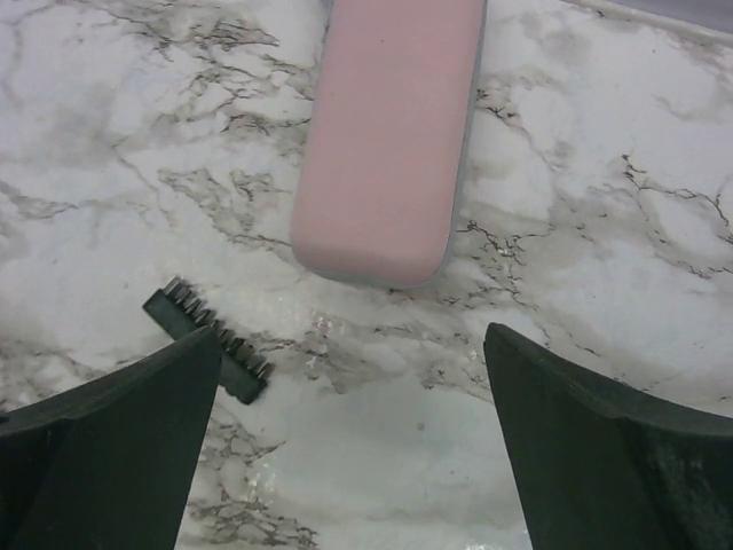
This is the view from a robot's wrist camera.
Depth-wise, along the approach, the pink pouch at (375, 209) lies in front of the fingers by 0.063 m.
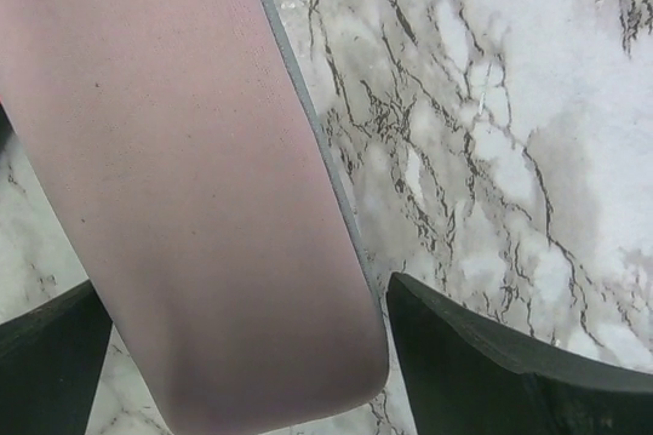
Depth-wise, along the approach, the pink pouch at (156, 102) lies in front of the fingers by 0.008 m.
